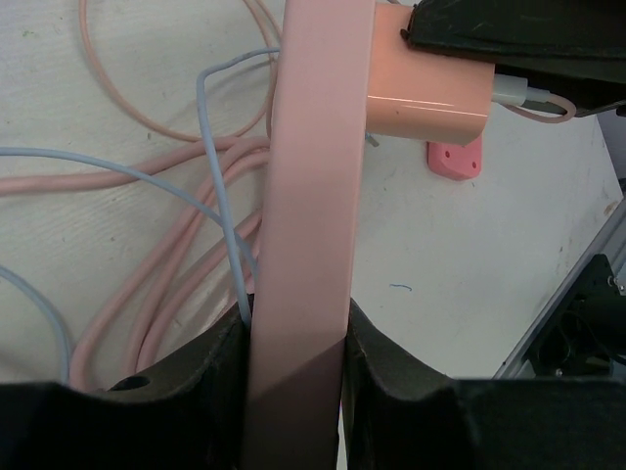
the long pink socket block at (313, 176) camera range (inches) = 4.2
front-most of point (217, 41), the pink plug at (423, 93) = pink plug at (423, 93)
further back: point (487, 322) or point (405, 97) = point (487, 322)
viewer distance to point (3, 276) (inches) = 6.8
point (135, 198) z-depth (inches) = 8.1
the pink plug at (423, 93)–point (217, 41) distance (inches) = 6.8
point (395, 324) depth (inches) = 11.7
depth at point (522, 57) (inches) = 4.5
